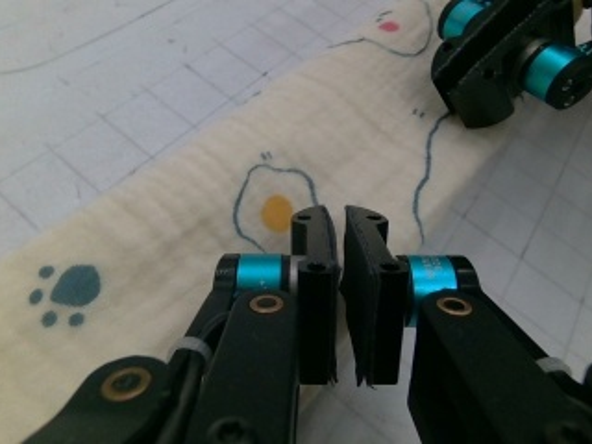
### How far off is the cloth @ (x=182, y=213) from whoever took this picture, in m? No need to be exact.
0.09 m

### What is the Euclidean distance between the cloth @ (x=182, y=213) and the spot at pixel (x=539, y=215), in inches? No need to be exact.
5 in

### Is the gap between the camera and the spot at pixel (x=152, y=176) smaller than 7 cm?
no

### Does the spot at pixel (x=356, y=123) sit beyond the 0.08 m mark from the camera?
yes

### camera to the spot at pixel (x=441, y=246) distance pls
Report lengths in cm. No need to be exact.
14 cm

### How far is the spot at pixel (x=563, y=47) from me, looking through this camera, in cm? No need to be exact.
12 cm

